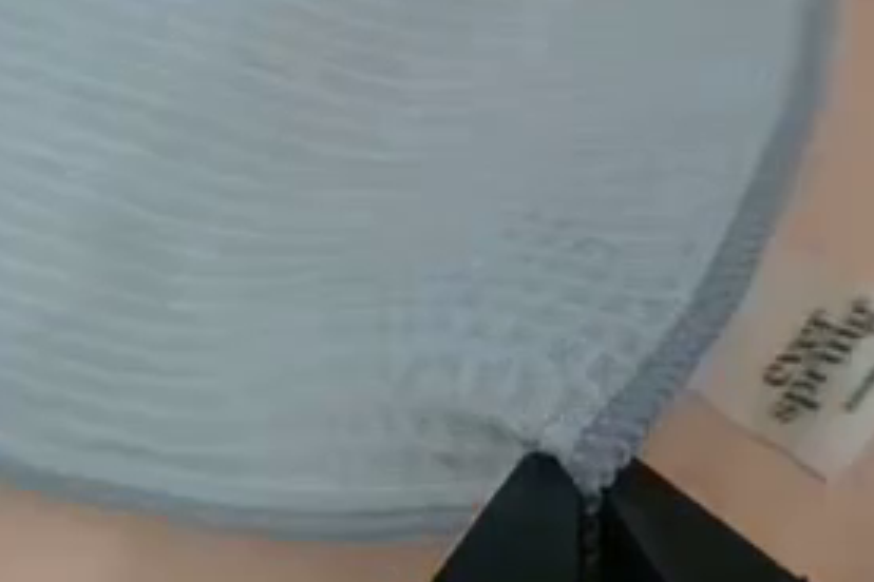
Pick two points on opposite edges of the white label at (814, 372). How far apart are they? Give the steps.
Actual span ≈ 4.4 cm
Edge pixels: (769, 443), (869, 289)
Span in pixels = sqrt((869 - 769)^2 + (443 - 289)^2) = 184 px
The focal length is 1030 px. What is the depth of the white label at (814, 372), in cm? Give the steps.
Distance = focal length * actual span / span in pixels = 1030 * 4.4 / 184 = 24.6 cm
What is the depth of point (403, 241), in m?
0.224
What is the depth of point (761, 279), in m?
0.240
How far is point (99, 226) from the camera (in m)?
0.237
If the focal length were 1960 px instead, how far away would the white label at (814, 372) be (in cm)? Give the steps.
Distance = focal length * actual span / span in pixels = 1960 * 4.4 / 184 = 46.9 cm
